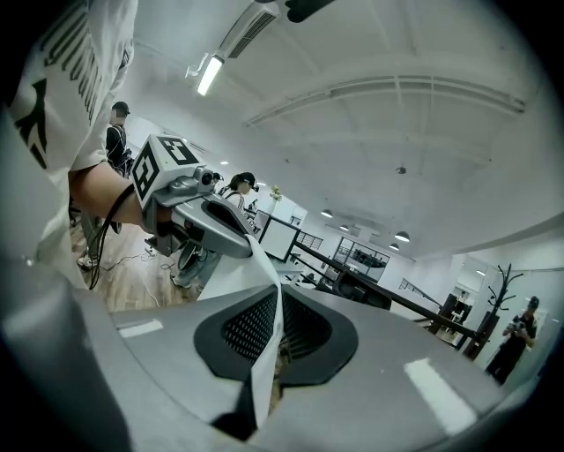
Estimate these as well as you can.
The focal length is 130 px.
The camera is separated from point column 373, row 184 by 3.841 m.
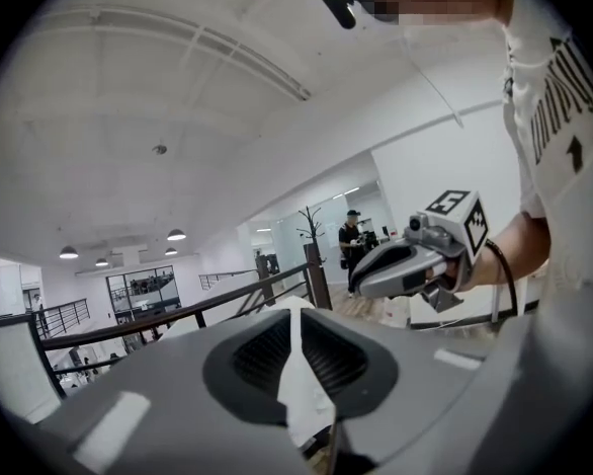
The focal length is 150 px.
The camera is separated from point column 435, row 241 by 0.151 m.
